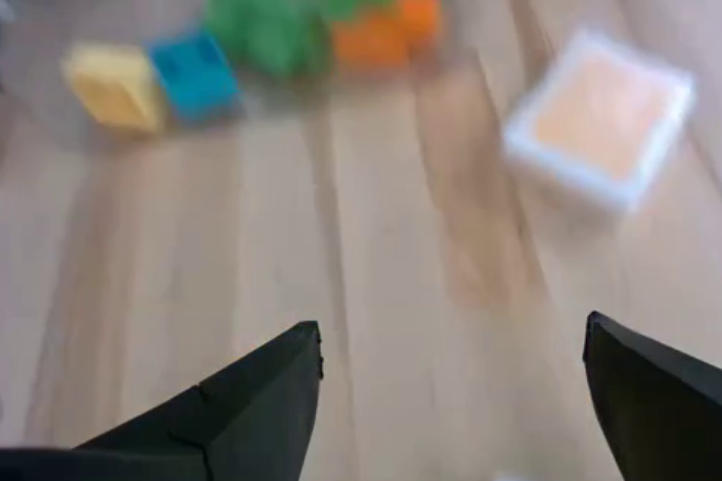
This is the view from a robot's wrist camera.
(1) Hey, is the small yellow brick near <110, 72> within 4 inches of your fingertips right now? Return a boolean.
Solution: false
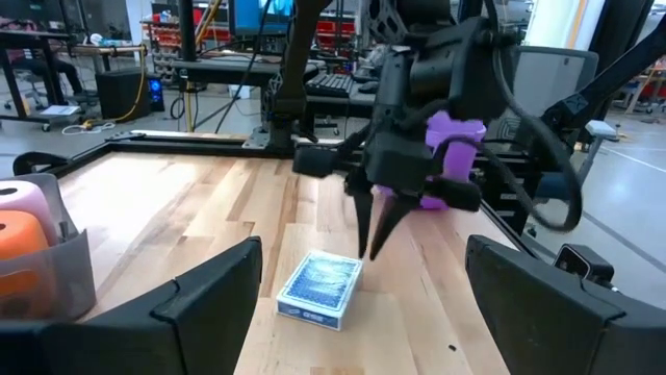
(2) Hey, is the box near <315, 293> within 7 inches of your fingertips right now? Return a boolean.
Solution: false
